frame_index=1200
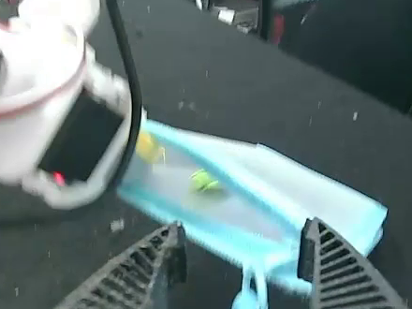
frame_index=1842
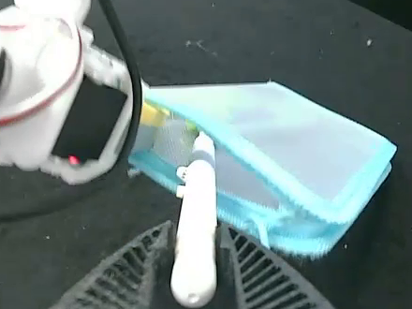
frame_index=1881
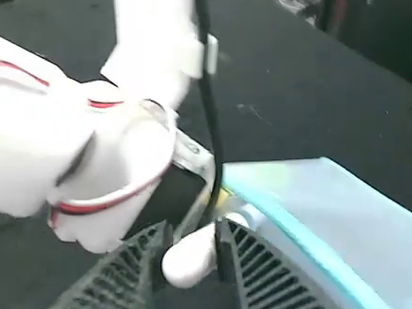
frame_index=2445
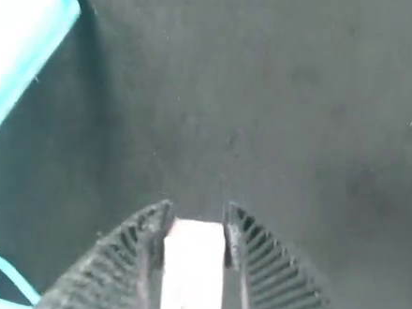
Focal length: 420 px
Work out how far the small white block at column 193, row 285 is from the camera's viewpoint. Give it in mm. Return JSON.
{"estimate_mm": 123}
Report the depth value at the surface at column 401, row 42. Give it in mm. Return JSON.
{"estimate_mm": 256}
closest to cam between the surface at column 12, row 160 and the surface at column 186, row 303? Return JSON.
{"estimate": "surface at column 186, row 303"}
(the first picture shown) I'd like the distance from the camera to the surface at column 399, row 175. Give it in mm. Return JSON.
{"estimate_mm": 371}
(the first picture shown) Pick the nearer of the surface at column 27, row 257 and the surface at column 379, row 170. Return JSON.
{"estimate": "surface at column 27, row 257"}
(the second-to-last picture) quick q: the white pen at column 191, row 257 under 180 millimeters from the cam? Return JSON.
{"estimate": true}
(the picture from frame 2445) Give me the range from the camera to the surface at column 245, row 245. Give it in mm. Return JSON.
{"estimate_mm": 113}
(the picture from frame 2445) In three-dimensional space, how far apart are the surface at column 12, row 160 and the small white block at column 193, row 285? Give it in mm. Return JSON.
{"estimate_mm": 175}
